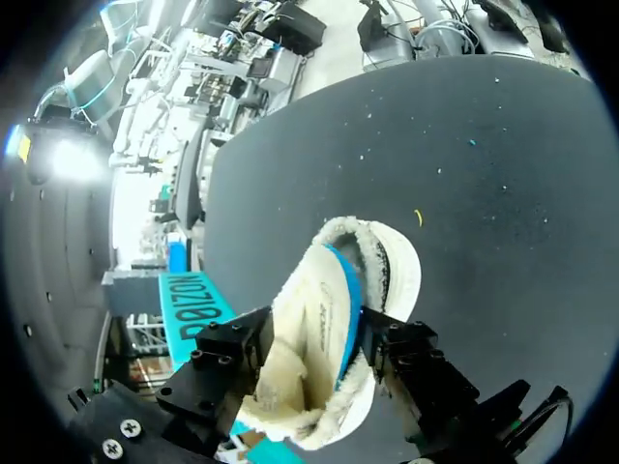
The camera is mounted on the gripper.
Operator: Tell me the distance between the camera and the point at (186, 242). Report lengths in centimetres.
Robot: 111.6 cm
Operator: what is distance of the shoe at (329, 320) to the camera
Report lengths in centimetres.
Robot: 11.0 cm
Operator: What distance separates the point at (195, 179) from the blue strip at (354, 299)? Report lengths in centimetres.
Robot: 118.6 cm
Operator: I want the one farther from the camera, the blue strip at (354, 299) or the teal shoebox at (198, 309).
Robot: the teal shoebox
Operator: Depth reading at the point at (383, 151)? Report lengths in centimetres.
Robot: 15.5 cm
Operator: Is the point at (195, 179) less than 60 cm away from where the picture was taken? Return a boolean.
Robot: false
